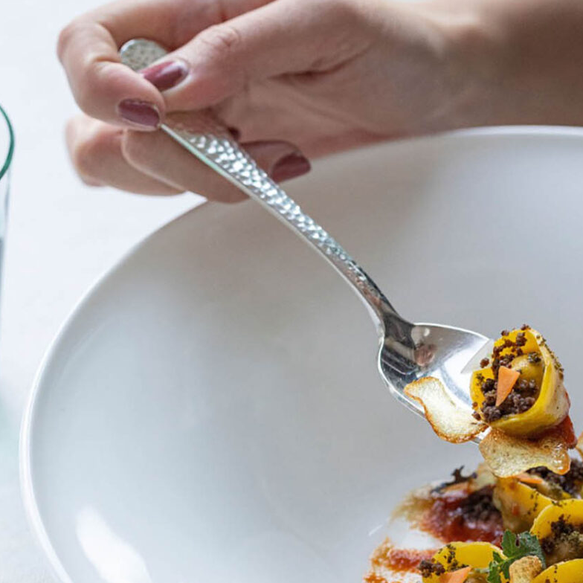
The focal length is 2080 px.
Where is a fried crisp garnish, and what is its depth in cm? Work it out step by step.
Position in the image: (525, 452)
Edge pixels: (479, 450), (567, 452)
Span in pixels = √((567 − 479)² + (452 − 450)²) = 88 px
Real span ≈ 2.7 cm
Depth = focal length × real span ÷ span in pixels = 2080 × 2.7 ÷ 88 = 63.8 cm
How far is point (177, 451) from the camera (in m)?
0.660
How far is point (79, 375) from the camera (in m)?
0.645
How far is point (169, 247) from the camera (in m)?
0.697
